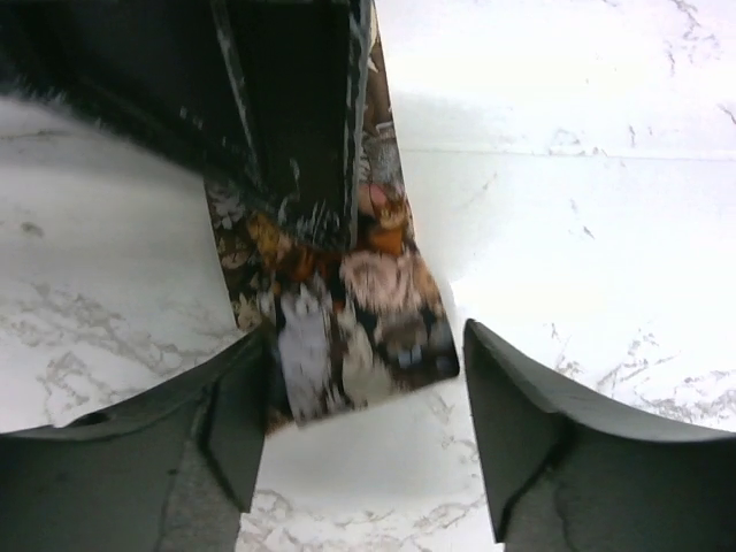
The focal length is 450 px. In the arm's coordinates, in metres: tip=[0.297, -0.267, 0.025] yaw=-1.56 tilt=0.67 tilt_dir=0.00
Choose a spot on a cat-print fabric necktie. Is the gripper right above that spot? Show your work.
Cat-print fabric necktie: pixel (357, 319)
Going straight down, the gripper lands at: (369, 334)
Offset right in the picture ~ -0.003 m
Offset up in the picture ~ 0.013 m
Picture right, in the arm's axes = (cos(yaw), sin(yaw)) = (cos(-1.56), sin(-1.56)) = (0.011, -1.000)
Picture up, in the arm's axes = (-sin(yaw), cos(yaw)) = (1.000, 0.011)
Move = offset right * picture right + offset up * picture up = -0.003 * (0.011, -1.000) + 0.013 * (1.000, 0.011) = (0.013, 0.003) m
Target = tip + move = (0.297, -0.267) + (0.013, 0.003) = (0.310, -0.264) m
Length of the move = sqrt(0.013**2 + 0.003**2) = 0.013 m
Lined up (within 0.02 m)? 0.013 < 0.02, so yes
